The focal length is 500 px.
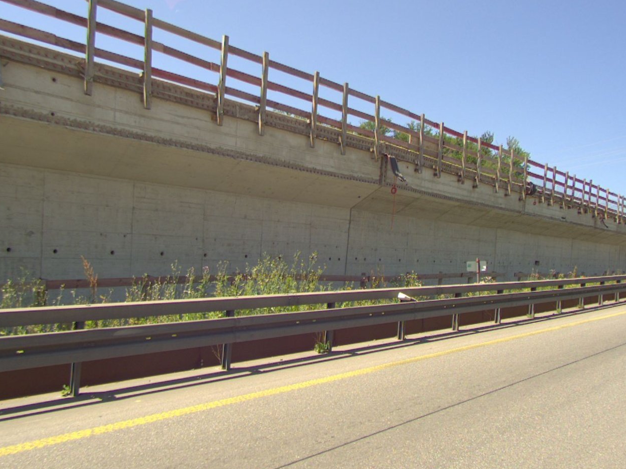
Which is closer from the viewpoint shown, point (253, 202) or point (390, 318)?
point (390, 318)

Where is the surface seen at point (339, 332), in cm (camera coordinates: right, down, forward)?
(47, 174, 920)

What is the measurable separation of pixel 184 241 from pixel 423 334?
5343mm

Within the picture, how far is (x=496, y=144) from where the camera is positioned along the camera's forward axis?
62.3 feet

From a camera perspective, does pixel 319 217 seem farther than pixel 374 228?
No

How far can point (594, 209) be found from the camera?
2770 cm

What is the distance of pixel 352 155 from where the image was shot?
1325cm

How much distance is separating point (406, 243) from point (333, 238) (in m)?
3.69

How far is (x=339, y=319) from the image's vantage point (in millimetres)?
7602

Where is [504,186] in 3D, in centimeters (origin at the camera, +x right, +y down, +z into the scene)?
(727, -175, 2000)

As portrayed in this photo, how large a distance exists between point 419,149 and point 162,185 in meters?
8.11

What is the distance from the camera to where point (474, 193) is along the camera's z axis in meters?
18.2

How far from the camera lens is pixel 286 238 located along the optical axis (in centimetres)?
1304

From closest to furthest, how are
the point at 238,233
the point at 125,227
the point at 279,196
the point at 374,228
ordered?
the point at 125,227
the point at 238,233
the point at 279,196
the point at 374,228

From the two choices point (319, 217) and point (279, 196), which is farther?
point (319, 217)

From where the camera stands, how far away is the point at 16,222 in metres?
8.33

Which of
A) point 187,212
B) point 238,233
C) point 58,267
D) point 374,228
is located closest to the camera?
point 58,267

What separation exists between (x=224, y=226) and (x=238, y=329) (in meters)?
5.61

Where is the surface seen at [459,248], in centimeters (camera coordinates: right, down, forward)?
(552, 53, 1966)

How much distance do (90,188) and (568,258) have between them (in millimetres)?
26593

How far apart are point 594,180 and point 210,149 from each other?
24.1 metres

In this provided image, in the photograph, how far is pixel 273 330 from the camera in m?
6.61

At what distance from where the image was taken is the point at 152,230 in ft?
33.6
